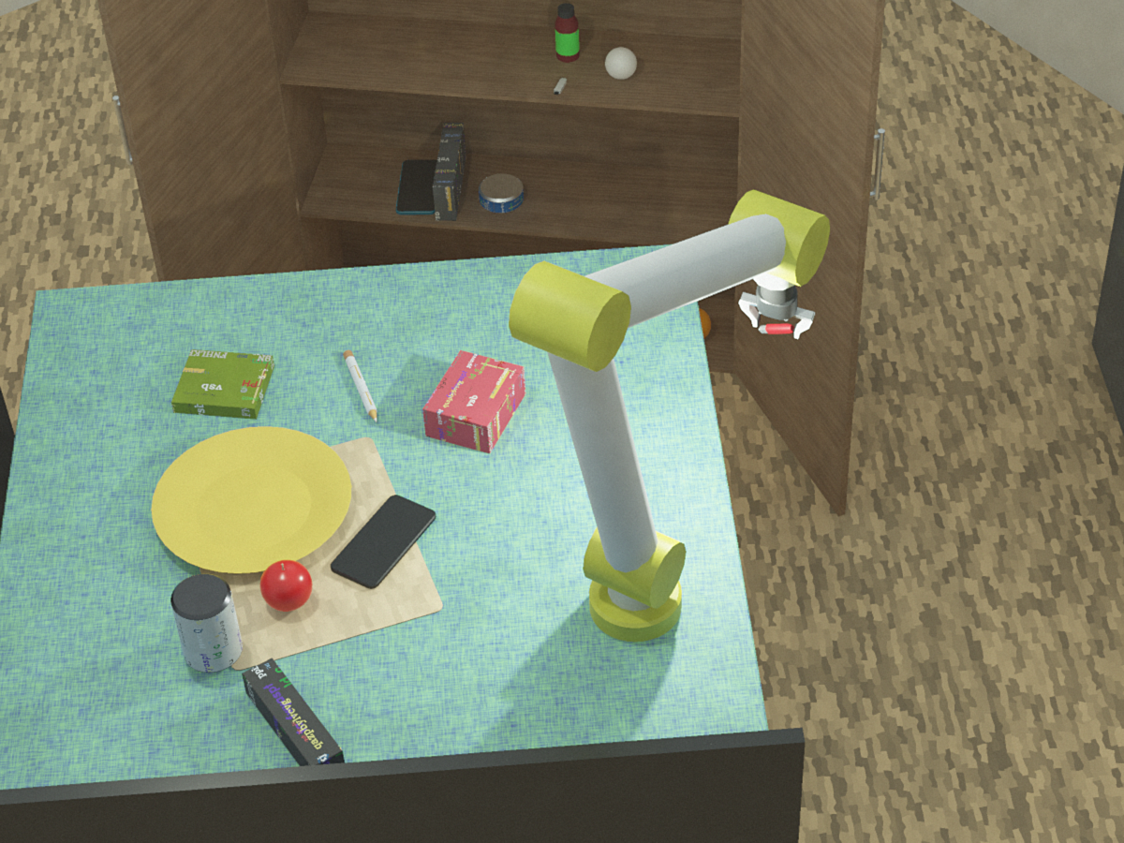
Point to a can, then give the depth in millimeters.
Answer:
(206, 623), 2726 millimeters

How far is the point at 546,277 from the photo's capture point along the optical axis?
2338 millimetres

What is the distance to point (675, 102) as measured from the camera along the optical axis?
13.098 ft

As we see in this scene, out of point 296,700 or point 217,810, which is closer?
point 217,810

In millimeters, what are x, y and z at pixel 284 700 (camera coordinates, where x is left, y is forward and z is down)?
(335, 2714, 336)

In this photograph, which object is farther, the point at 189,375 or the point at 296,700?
the point at 189,375

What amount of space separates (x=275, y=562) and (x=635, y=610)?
1.510 feet

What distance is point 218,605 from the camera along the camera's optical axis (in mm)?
2729

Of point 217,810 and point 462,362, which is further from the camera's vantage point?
point 462,362

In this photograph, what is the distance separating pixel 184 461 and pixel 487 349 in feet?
1.52

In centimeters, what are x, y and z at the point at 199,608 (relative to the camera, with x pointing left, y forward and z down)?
(44.0, 272.7, 22.7)

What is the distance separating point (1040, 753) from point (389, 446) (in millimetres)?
1340

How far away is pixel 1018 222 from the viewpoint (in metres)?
4.70

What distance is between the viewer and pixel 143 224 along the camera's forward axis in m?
4.80

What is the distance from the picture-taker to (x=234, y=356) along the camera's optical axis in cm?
317.3

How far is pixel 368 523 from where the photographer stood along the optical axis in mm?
2954

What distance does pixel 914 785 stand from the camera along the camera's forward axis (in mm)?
3710

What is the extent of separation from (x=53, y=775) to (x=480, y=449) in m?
0.72
